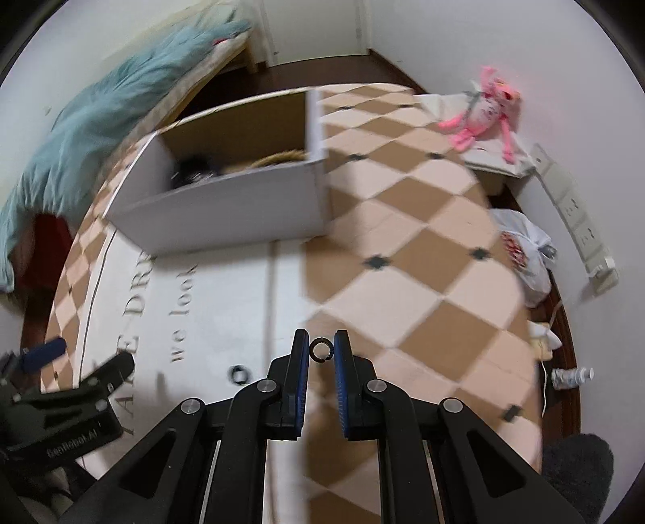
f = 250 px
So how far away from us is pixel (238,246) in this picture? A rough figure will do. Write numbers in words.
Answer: nineteen centimetres
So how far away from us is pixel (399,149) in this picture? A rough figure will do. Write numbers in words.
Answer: twenty-three centimetres
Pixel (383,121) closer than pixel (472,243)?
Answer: no
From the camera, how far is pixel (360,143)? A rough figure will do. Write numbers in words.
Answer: twenty-four centimetres
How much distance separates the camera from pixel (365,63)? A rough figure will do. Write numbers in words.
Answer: one hundred forty-nine centimetres
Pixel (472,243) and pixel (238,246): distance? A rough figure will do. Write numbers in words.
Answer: nineteen centimetres
